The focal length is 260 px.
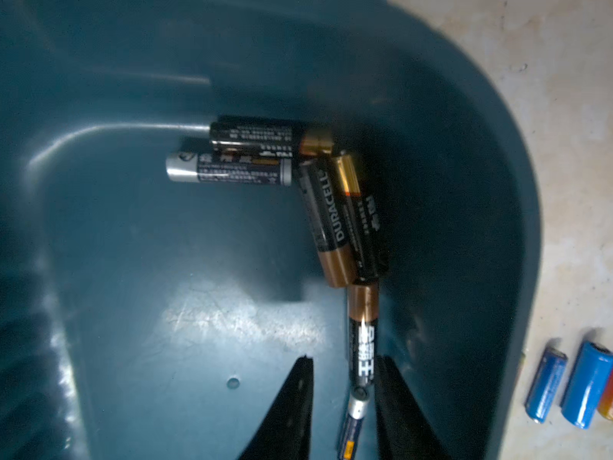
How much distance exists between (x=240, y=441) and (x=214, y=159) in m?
0.128

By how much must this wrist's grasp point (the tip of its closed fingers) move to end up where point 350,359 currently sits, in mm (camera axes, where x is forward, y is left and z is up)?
(22, -10, -6)

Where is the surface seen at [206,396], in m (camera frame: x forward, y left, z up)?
(0.127, 0.046, -0.072)

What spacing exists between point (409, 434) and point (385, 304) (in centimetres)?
6.3

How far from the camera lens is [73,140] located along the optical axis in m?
0.098

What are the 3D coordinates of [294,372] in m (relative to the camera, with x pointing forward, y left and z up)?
(0.085, 0.004, -0.043)

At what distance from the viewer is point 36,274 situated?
0.107 metres

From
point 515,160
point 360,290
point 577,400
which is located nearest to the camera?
point 515,160

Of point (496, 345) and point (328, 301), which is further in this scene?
point (328, 301)

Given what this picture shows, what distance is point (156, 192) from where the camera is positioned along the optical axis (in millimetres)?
103

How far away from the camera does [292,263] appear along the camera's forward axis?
4.52 inches

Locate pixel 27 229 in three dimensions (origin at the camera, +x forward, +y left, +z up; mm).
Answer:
(99, 95, 0)

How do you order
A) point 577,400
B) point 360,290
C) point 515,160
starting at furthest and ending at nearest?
1. point 577,400
2. point 360,290
3. point 515,160

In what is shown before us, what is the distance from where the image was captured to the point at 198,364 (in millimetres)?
122

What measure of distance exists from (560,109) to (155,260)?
0.634 feet

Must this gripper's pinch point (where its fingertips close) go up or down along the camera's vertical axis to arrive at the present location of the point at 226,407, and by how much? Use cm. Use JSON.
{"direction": "down", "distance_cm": 3.0}

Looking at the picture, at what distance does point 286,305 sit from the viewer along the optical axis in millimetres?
119

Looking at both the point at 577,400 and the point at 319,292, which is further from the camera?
the point at 577,400

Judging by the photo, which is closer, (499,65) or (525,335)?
(525,335)

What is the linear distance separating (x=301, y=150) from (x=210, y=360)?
0.096 m

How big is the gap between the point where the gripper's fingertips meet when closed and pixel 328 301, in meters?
0.031

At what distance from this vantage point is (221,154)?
0.322 ft

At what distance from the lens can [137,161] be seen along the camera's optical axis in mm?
100

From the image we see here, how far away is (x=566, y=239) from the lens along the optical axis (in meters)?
0.128

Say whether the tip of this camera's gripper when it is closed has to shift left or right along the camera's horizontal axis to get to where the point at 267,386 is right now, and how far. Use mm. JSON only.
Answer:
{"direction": "left", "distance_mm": 29}

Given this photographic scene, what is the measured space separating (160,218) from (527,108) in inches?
6.57
